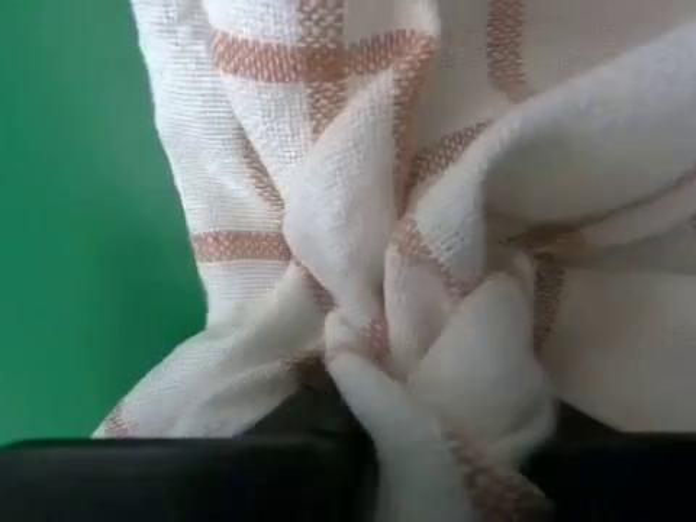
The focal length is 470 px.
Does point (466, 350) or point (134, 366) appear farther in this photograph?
point (134, 366)

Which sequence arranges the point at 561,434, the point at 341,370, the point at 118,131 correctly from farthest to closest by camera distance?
the point at 118,131, the point at 341,370, the point at 561,434

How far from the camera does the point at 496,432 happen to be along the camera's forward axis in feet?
0.21

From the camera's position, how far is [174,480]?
3.6 centimetres

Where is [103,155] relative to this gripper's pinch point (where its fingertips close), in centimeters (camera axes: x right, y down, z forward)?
(-9.0, -5.4, 4.2)

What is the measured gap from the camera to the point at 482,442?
0.07 metres

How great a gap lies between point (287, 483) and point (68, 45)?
0.541ft

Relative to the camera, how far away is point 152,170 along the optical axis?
0.15 metres

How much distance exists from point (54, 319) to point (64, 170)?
2.01 inches

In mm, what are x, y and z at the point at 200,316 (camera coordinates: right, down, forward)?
(-47, 18, 152)

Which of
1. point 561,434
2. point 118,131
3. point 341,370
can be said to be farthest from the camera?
point 118,131

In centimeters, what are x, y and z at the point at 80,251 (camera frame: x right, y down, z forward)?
(-8.9, -0.3, 15.7)

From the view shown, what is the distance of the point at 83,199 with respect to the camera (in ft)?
0.51

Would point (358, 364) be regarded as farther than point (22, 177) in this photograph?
No

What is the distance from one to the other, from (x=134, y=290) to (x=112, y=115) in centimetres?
5.7

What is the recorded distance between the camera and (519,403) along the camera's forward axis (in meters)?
0.07

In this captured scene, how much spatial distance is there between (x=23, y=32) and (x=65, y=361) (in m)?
0.11

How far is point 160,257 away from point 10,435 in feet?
0.29

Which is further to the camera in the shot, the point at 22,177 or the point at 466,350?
the point at 22,177

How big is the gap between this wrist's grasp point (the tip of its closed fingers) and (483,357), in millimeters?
33

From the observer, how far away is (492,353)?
80mm

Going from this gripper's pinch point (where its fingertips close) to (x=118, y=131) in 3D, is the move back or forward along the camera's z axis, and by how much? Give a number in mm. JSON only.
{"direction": "forward", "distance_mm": 41}

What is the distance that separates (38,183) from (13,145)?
1.5cm

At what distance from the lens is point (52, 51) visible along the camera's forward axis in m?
0.15

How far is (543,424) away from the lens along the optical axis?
0.199ft

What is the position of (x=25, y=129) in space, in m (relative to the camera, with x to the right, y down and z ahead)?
(-0.106, -0.043, 0.154)
